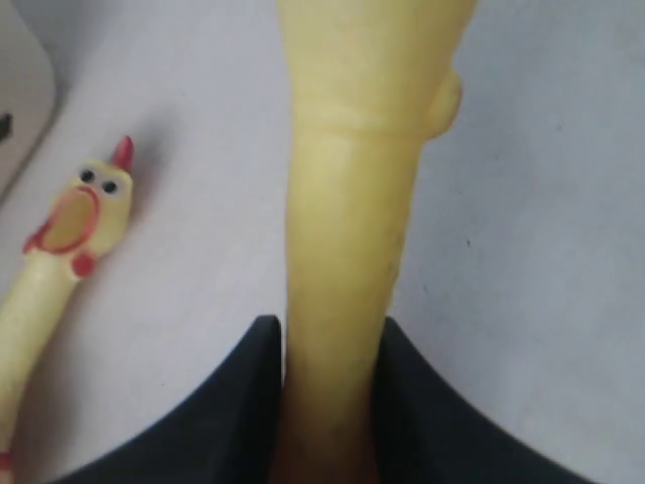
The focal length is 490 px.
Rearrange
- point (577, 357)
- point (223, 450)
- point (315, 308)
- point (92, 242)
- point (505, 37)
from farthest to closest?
point (505, 37), point (577, 357), point (92, 242), point (315, 308), point (223, 450)

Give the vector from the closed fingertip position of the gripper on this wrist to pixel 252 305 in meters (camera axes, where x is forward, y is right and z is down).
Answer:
(0.161, -0.041, 0.017)

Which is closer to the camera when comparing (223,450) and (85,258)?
(223,450)

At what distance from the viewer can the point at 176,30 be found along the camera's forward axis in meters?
0.31

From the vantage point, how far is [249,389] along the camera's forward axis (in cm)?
8.3

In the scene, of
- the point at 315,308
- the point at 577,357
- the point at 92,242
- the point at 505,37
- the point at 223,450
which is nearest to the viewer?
the point at 223,450

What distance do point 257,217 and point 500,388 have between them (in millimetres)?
166

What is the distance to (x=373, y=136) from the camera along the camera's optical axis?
0.07 meters

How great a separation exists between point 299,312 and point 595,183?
0.908 ft

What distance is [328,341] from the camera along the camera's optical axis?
87mm

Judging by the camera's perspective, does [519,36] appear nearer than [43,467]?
No

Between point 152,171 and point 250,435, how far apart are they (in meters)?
0.24

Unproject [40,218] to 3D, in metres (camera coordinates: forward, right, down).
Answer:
(0.285, -0.159, -0.001)

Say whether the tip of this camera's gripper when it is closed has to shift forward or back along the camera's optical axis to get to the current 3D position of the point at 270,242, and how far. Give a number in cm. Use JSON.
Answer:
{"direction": "forward", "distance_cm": 16.9}

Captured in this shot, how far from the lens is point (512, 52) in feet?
1.05

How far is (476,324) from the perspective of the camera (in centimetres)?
28.2

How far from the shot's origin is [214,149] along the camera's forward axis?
0.979 ft

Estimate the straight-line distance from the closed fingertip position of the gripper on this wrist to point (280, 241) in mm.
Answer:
172

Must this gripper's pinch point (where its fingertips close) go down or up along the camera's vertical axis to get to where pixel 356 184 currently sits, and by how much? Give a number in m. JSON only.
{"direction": "up", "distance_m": 0.037}

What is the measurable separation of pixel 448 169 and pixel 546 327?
10.6 cm

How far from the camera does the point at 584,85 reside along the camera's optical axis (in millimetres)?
317

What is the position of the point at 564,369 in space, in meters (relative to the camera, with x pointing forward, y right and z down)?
(0.279, 0.136, 0.084)

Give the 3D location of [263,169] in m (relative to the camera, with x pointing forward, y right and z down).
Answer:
(0.297, -0.035, -0.030)

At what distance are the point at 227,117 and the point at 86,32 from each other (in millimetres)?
103

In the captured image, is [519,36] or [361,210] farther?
[519,36]

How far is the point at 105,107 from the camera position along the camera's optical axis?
300 mm

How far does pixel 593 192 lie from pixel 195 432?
0.30 meters
